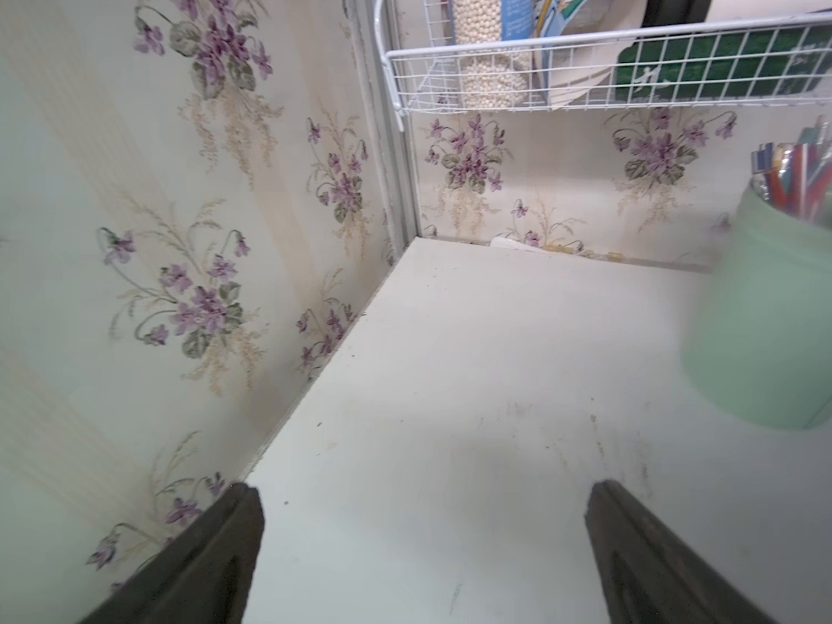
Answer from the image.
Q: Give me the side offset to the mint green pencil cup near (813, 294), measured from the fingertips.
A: Right: 22.9 cm.
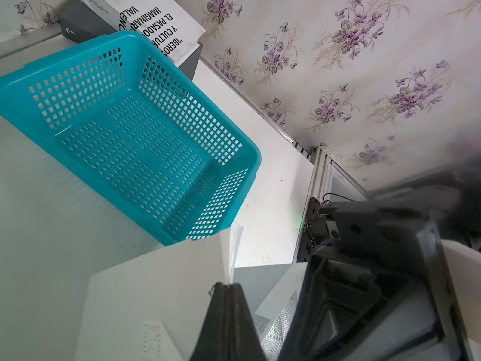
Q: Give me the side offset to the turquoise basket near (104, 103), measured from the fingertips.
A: Left: 25.3 cm.
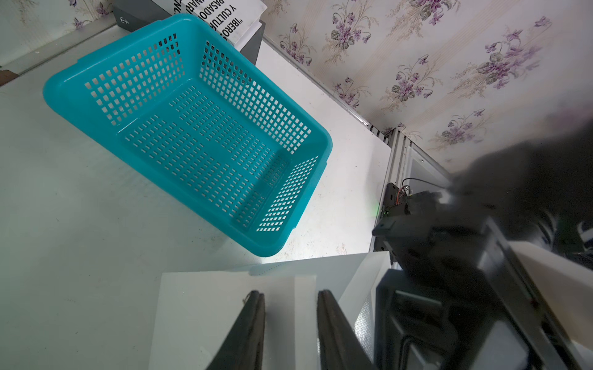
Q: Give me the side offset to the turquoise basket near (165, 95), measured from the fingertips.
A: Left: 24.6 cm.
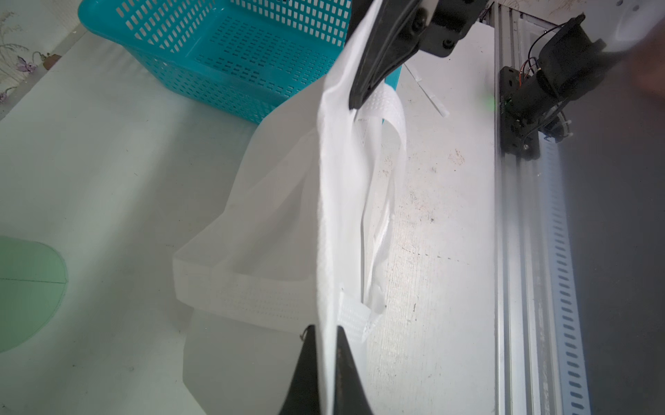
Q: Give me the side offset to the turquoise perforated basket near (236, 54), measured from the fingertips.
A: Left: 15.4 cm.
